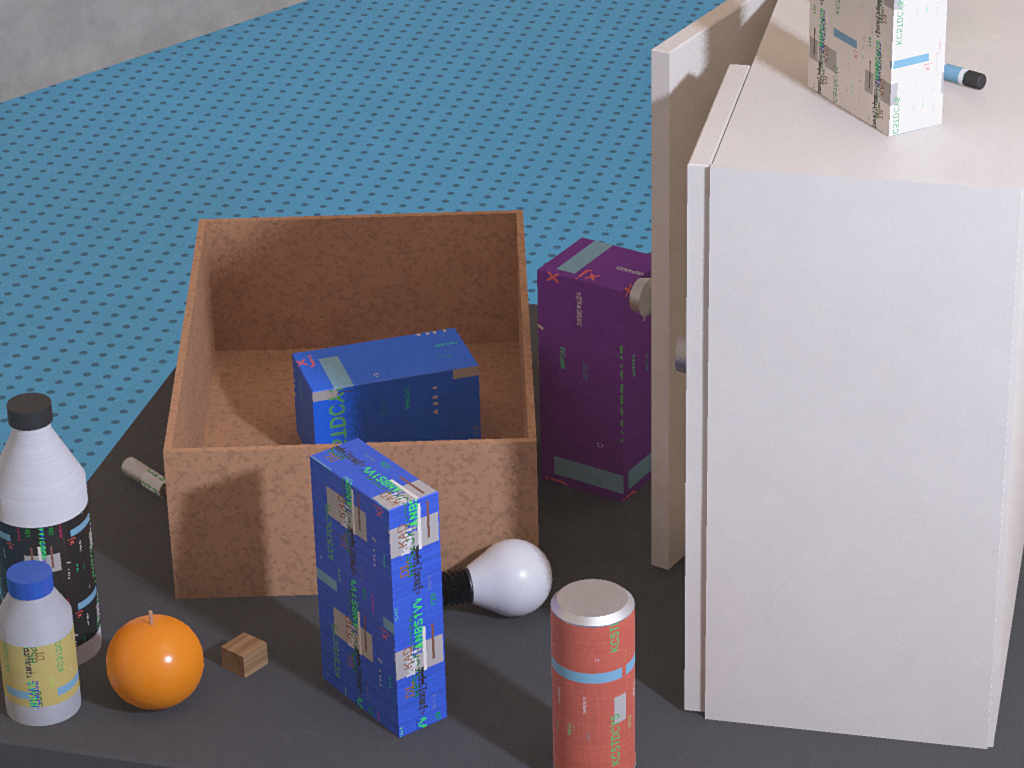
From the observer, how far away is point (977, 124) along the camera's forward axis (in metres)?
1.948

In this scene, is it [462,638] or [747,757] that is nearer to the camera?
[747,757]

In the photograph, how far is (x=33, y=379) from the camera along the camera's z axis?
4.332m

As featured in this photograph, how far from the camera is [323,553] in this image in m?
2.085

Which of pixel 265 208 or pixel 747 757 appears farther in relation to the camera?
pixel 265 208

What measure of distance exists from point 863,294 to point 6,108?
11.306 feet

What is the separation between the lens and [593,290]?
2270mm

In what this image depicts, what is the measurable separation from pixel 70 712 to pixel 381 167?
9.461ft

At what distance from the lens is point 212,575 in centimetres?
222.8

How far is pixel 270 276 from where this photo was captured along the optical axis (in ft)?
8.312

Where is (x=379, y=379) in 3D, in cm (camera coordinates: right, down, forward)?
(-10.0, -0.3, 236.8)

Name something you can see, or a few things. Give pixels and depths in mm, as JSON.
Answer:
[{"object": "bottle", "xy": [37, 648], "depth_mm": 2070}, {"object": "can", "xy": [593, 675], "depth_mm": 1971}]

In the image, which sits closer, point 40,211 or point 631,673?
point 631,673

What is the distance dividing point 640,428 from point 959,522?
407mm

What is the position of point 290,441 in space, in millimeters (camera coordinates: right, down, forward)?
(-172, 45, 2429)

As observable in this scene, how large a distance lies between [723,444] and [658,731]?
216mm

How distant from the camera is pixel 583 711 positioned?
6.511 feet

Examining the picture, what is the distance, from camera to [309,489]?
219.6 centimetres
